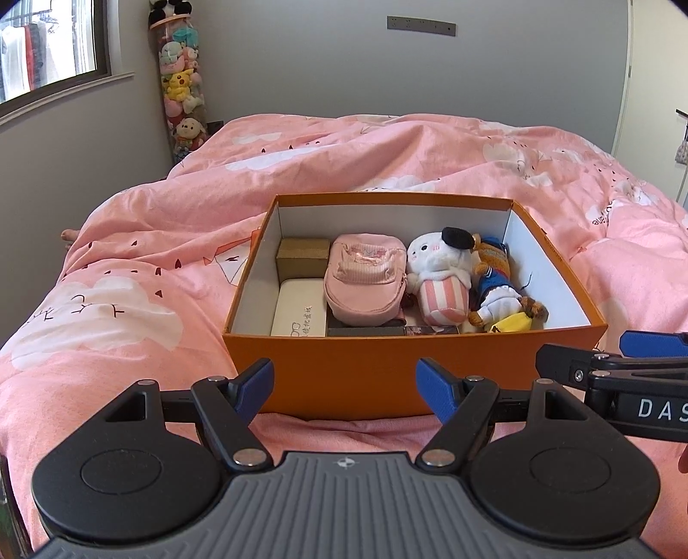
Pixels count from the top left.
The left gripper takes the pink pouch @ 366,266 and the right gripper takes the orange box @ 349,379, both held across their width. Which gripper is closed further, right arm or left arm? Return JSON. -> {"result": "left arm"}
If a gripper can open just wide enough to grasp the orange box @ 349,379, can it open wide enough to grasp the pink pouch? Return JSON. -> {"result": "yes"}
